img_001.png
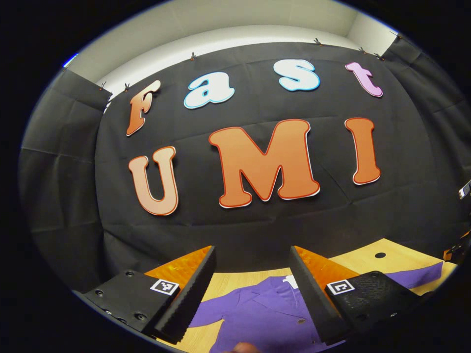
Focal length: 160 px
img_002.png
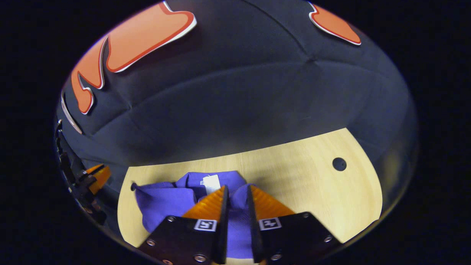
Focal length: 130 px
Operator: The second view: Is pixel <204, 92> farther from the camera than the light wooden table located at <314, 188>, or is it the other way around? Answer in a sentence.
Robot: The light wooden table located at <314, 188> sits farther back.
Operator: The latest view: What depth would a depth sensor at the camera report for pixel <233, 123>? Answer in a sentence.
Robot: The depth is 27.1 cm.
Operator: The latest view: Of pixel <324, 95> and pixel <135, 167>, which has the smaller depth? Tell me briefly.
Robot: Going with pixel <324, 95>.
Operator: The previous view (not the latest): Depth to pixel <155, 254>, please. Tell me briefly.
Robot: Close to 68.4 cm.
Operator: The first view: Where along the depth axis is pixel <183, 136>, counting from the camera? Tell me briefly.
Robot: 61.7 cm or so.
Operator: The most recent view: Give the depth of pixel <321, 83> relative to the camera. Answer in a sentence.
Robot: It's about 18.3 cm away.
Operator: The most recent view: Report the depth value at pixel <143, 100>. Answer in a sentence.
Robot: I'd say 16.9 cm.
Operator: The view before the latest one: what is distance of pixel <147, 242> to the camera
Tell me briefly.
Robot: About 67.5 cm.
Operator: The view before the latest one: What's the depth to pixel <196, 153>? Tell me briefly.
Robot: About 60.3 cm from the camera.
